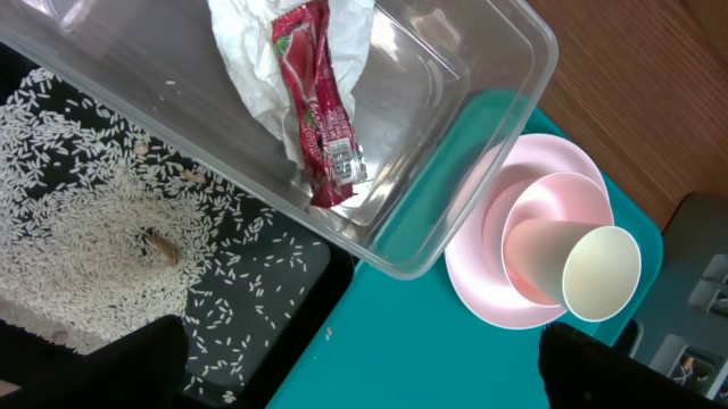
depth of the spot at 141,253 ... 271 mm
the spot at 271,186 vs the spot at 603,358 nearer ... The spot at 603,358
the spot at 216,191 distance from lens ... 281 mm
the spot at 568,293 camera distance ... 272 mm
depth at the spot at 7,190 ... 245 mm
